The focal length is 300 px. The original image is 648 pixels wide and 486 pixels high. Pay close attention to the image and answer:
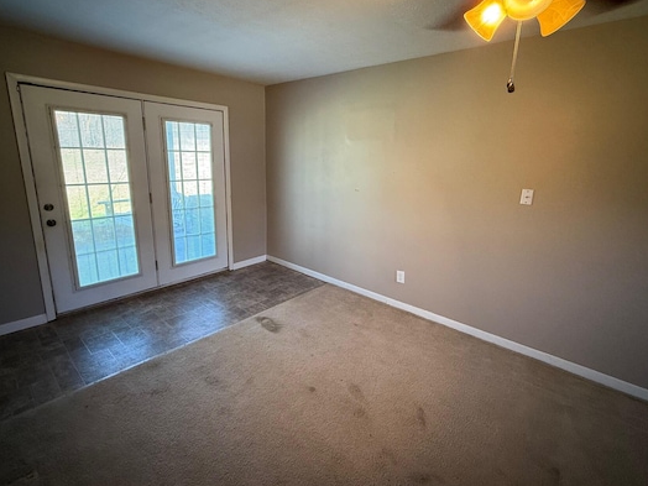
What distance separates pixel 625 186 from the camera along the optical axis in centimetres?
186

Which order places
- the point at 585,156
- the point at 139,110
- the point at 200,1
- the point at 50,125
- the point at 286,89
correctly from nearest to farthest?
1. the point at 200,1
2. the point at 585,156
3. the point at 50,125
4. the point at 139,110
5. the point at 286,89

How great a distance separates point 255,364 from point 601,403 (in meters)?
2.29

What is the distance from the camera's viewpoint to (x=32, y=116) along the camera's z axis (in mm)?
2310

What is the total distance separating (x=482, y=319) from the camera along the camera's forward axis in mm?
2609

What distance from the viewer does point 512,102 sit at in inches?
83.4

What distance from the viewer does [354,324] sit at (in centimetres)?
281

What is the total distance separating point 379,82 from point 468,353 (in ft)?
8.20

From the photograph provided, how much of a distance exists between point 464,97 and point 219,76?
2.62 m

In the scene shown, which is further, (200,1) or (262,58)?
(262,58)

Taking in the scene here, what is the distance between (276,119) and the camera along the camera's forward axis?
376 cm

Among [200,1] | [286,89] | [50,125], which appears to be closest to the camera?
[200,1]

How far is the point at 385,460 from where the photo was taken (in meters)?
1.61

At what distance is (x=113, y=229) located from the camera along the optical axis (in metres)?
2.92

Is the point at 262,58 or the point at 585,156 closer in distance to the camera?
the point at 585,156

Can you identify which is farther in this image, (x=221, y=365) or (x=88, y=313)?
(x=88, y=313)

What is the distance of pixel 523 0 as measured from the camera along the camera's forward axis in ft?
3.57

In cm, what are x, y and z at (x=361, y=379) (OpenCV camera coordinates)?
(26, 93, 216)

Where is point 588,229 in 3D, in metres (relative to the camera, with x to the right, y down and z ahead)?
(1.79, -0.10, 2.03)

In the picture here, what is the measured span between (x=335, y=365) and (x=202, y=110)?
295cm

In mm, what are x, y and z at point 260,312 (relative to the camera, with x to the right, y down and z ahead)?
(-618, 658, 2986)

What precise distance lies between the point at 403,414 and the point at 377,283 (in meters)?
1.50

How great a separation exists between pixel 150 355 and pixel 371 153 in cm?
257
